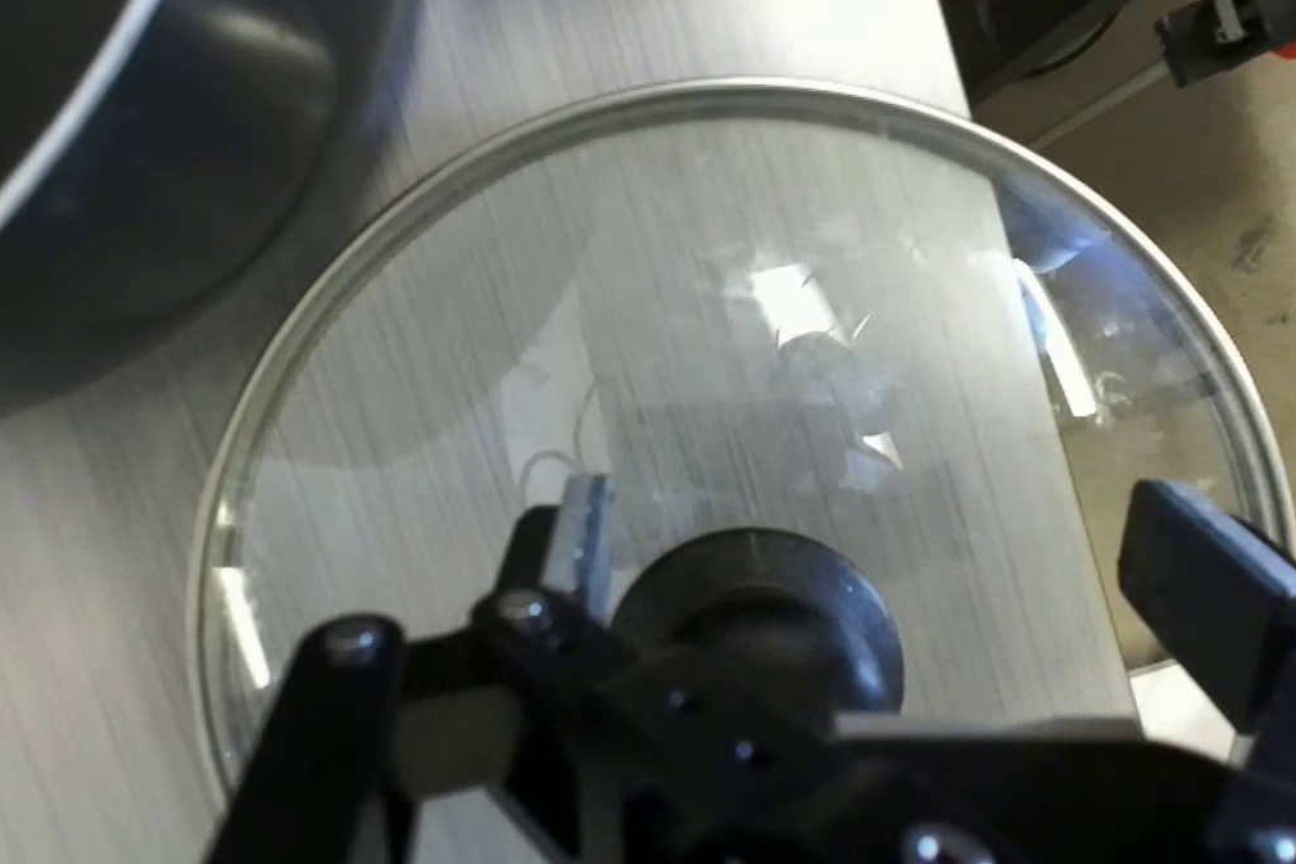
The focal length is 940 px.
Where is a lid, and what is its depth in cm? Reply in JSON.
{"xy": [698, 301], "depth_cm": 21.7}
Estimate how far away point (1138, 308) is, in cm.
21.4
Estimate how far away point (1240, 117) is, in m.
1.084
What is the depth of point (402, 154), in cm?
21.9
